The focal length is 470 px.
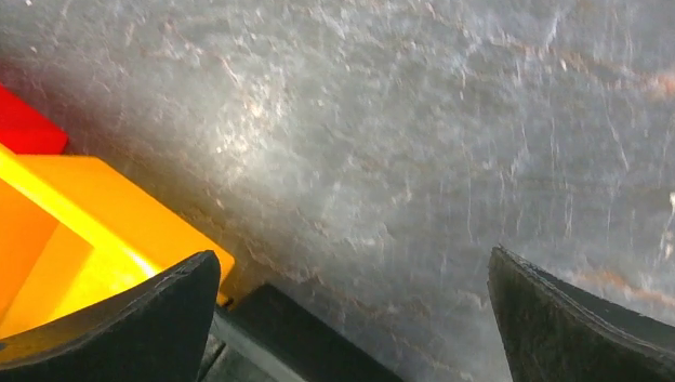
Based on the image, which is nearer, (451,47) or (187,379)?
(187,379)

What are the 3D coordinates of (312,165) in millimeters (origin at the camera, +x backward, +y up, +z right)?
(-252, 14, -13)

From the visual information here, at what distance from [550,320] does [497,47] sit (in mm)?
169

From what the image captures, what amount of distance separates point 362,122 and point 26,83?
20.0cm

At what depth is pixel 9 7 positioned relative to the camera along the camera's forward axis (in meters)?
0.280

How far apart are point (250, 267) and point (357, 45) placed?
0.437 ft

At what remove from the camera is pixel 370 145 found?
0.246 metres

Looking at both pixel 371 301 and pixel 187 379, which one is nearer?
pixel 187 379

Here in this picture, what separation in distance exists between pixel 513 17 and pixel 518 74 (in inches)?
1.09

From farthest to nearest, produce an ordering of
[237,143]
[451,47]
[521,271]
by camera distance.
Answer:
[237,143] → [451,47] → [521,271]

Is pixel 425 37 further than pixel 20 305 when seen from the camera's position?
No

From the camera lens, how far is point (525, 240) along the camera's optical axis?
0.234 m

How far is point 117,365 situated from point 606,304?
0.099 metres

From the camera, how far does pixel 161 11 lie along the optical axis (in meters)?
0.263

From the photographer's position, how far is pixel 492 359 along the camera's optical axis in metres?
0.241

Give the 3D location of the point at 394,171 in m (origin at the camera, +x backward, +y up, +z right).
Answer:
(-0.244, 0.010, 0.030)

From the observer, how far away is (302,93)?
0.251m

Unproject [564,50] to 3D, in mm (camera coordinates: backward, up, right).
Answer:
(-226, 69, 112)

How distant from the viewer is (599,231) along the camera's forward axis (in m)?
0.228

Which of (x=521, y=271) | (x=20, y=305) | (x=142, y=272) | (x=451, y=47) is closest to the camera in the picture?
(x=521, y=271)

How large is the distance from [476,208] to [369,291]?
0.072m

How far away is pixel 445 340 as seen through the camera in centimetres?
24.4

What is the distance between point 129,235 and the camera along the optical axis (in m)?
0.196
